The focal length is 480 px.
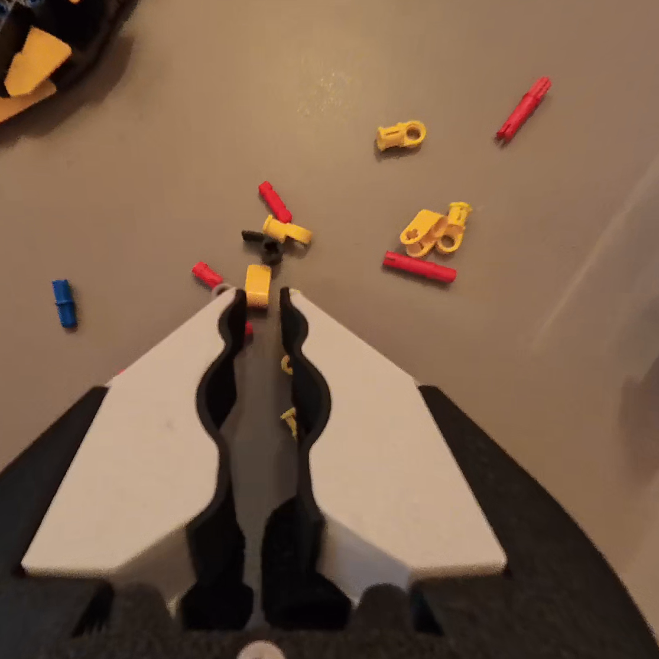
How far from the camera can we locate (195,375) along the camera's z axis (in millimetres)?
95

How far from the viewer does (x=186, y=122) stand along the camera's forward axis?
0.529 ft

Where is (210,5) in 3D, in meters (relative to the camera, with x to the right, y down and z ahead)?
(-0.043, -0.113, 0.165)

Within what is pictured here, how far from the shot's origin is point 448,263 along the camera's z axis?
0.167m

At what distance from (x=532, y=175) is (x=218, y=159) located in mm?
107

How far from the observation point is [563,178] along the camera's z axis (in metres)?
0.174

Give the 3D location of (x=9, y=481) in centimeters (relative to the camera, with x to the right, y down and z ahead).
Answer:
(-5.1, 2.4, 6.9)

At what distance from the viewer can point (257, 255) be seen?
160 mm

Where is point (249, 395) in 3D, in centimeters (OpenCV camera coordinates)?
(-2.8, 2.2, 15.6)

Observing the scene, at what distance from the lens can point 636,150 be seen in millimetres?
177

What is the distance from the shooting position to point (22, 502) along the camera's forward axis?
0.215 ft

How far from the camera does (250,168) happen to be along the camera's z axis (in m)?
0.162

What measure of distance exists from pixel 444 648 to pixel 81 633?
4.2 centimetres

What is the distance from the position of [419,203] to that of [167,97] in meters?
0.094

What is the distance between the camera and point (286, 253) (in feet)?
0.531
